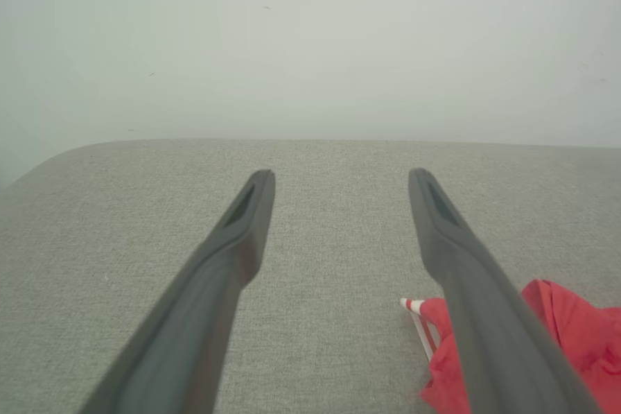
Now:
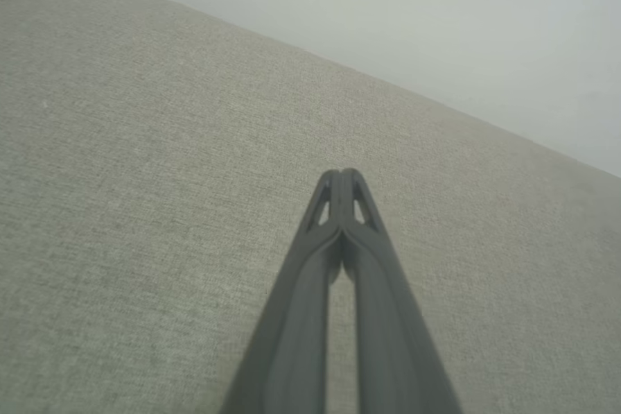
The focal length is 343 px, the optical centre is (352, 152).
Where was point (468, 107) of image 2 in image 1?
[479, 132]
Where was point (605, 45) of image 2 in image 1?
[587, 31]
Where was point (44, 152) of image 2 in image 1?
[113, 321]
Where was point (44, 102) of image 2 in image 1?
[105, 276]
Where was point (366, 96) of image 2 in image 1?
[372, 167]
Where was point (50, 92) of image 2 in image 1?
[108, 265]
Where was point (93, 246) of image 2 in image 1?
hidden
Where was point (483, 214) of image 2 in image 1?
[512, 248]
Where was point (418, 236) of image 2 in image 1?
hidden
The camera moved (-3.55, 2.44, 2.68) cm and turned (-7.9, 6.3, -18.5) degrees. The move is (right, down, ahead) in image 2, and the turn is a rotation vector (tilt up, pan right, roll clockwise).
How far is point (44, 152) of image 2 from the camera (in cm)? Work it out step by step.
Match in image 1: (113, 321)
Lens distortion: too large to triangulate
Depth ≈ 19.5 cm
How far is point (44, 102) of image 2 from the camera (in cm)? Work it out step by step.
Match in image 1: (105, 276)
Lens distortion: too large to triangulate
Depth ≈ 22.1 cm
